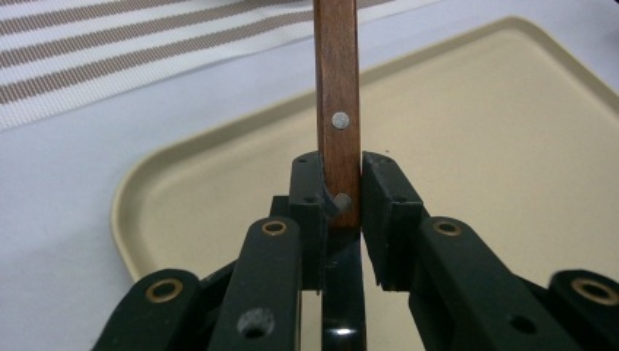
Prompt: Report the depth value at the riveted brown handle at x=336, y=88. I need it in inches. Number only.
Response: 3.9

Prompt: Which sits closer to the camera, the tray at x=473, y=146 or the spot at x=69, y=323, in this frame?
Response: spot at x=69, y=323

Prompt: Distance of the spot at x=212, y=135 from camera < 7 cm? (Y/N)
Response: N

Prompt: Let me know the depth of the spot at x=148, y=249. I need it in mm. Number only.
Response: 135

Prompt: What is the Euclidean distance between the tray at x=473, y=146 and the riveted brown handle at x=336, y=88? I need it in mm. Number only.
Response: 158

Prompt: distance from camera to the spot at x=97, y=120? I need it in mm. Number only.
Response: 158

